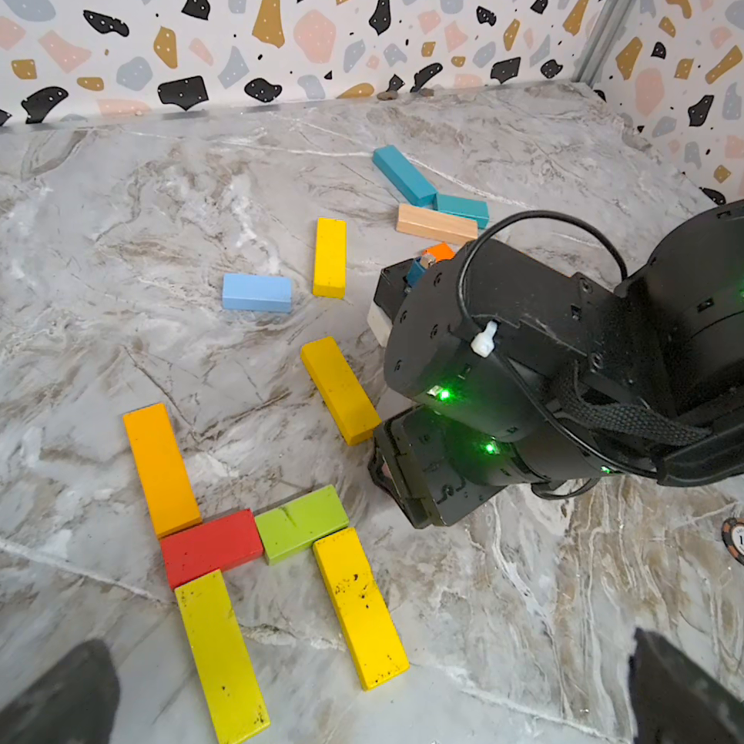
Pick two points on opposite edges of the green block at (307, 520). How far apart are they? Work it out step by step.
Real size ≈ 5.8 cm
Edges: (262, 541), (342, 505)
Size in pixels = sqrt((342 - 262)^2 + (541 - 505)^2) = 88 px
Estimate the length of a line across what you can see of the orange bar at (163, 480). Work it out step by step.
Real size ≈ 9.0 cm
Edges: (141, 409), (180, 531)
Size in pixels = sqrt((180 - 141)^2 + (531 - 409)^2) = 128 px
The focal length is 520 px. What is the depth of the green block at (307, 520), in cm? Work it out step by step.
Distance = focal length * real size / size in pixels = 520 * 5.8 / 88 = 34.3 cm
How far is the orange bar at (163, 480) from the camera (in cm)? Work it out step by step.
Distance = focal length * real size / size in pixels = 520 * 9.0 / 128 = 36.6 cm
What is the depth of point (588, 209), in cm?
64.9
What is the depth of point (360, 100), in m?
0.694
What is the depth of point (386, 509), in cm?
38.7
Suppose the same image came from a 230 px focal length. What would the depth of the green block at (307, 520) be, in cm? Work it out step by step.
Distance = focal length * real size / size in pixels = 230 * 5.8 / 88 = 15.2 cm
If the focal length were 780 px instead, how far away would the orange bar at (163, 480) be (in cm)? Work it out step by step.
Distance = focal length * real size / size in pixels = 780 * 9.0 / 128 = 54.8 cm
